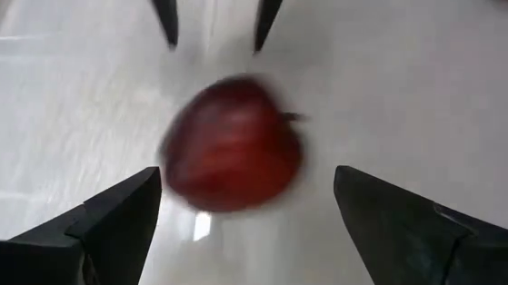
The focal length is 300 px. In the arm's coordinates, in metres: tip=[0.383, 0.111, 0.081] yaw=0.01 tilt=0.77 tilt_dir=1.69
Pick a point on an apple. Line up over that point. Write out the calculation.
Apple: pixel (234, 156)
Where the gripper would land: (251, 213)
Offset right in the image: about -0.006 m
Offset up in the image: about 0.018 m
Image right, in the arm's axes = (cos(yaw), sin(yaw)) = (cos(0.01), sin(0.01)) = (1.000, 0.010)
Image up, in the arm's axes = (-sin(yaw), cos(yaw)) = (-0.010, 1.000)
Move = offset right * image right + offset up * image up = -0.006 * (1.000, 0.010) + 0.018 * (-0.010, 1.000) = (-0.006, 0.018) m
Goal = tip + move = (0.383, 0.111) + (-0.006, 0.018) = (0.377, 0.129) m
Length of the move = sqrt((-0.006)^2 + 0.018^2) = 0.019 m
Lined up to begin with (within 0.02 m)? 0.019 < 0.02, so yes
